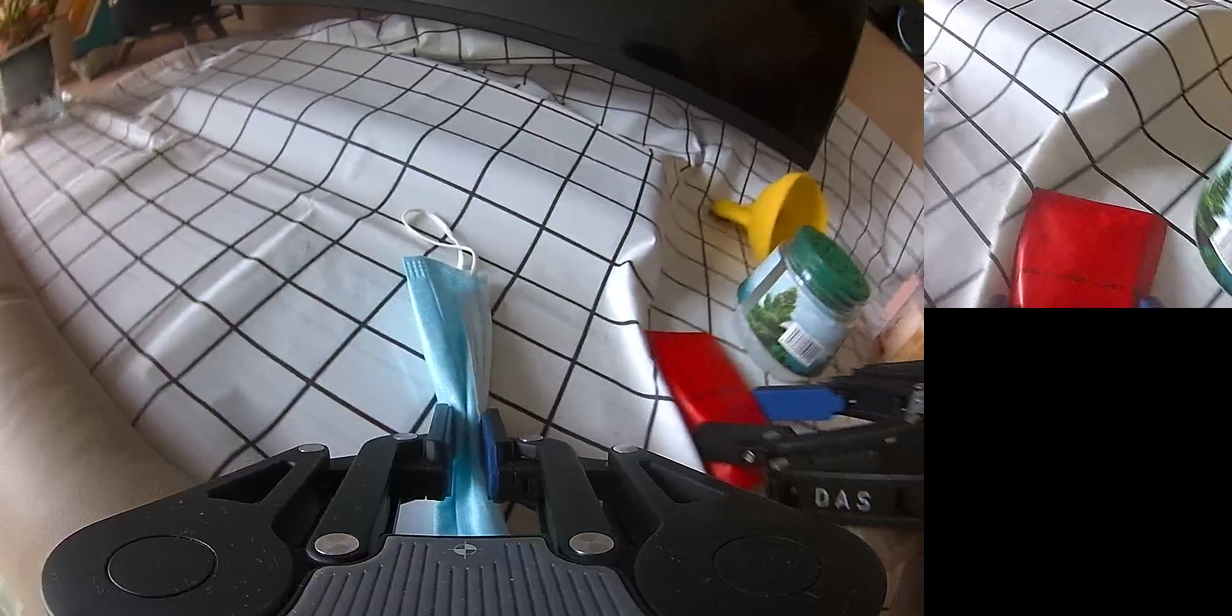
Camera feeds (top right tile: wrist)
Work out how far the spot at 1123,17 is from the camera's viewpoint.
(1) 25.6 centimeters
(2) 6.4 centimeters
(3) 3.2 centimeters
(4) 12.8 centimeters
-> 1
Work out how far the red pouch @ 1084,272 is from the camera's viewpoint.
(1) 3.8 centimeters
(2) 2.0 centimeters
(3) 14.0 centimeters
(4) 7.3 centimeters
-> 3
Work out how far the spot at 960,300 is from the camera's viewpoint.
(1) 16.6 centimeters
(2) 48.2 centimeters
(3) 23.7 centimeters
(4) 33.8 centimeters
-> 1
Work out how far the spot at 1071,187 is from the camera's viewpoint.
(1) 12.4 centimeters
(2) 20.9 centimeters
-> 2
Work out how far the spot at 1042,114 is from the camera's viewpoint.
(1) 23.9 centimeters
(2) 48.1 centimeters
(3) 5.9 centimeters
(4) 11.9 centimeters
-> 1
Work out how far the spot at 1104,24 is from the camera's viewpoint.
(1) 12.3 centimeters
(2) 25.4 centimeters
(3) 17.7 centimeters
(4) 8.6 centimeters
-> 2
